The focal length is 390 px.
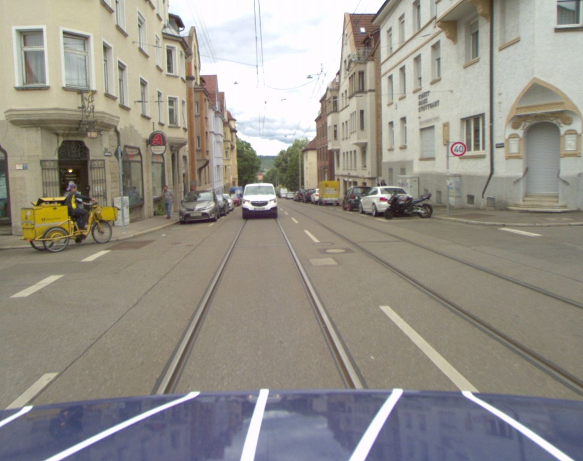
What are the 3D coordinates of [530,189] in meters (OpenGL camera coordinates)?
(8.74, 1.56, -15.14)

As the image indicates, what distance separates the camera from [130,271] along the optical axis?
26.4 ft

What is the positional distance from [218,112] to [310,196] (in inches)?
723

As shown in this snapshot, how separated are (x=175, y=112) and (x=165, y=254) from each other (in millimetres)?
17415

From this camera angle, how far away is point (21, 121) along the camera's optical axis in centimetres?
1187

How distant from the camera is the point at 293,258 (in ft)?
30.1

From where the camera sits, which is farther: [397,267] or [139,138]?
[139,138]

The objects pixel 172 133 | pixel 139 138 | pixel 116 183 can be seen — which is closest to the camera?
pixel 116 183

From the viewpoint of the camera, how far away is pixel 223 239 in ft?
40.6

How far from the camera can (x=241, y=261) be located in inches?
347

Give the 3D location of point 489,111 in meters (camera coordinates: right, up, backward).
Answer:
(7.78, 4.73, -15.84)

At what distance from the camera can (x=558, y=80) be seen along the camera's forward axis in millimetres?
13059

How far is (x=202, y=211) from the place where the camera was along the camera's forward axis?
18400mm

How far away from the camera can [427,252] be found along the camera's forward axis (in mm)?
9709

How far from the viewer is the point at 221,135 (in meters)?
51.7

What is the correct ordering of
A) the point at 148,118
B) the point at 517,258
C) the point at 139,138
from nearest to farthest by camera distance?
the point at 517,258
the point at 139,138
the point at 148,118

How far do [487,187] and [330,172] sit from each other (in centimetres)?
3730

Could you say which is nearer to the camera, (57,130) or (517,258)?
(517,258)

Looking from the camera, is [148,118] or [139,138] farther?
[148,118]

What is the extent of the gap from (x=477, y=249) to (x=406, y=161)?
1615cm

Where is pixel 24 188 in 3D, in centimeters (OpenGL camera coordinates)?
(-898, 140, -1257)

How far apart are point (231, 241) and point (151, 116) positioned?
469 inches

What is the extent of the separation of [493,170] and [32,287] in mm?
15646
